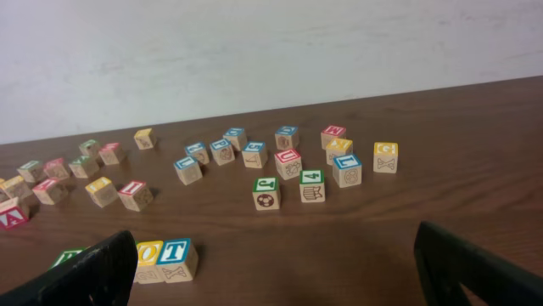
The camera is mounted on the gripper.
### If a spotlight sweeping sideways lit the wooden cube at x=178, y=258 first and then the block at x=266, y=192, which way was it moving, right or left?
right

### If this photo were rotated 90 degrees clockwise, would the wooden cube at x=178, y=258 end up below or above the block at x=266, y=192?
above

